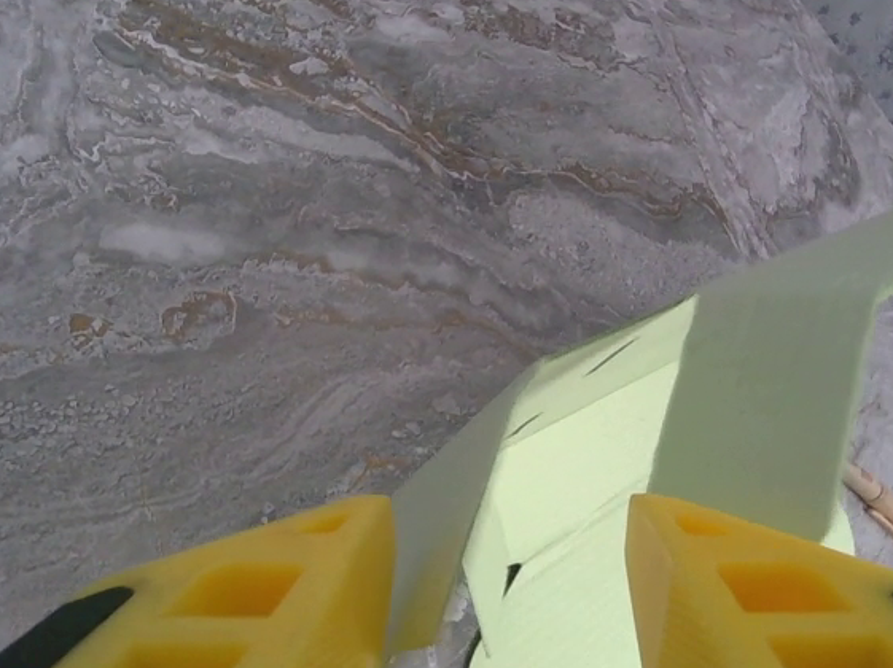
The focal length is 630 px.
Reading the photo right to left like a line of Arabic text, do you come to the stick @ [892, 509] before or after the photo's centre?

before

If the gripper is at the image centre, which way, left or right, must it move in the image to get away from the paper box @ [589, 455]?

left

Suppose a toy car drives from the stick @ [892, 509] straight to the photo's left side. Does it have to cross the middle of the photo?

yes

